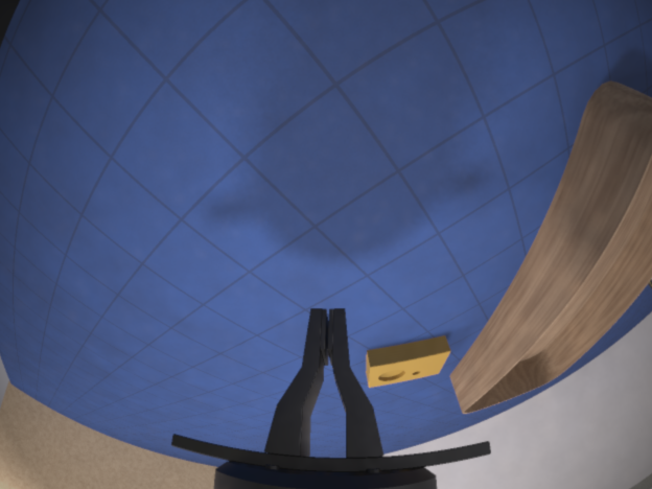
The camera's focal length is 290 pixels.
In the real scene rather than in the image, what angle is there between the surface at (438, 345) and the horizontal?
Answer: 90 degrees
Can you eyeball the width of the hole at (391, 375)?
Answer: 3 cm
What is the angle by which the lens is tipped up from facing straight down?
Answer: 41 degrees
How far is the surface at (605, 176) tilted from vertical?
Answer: 0 degrees
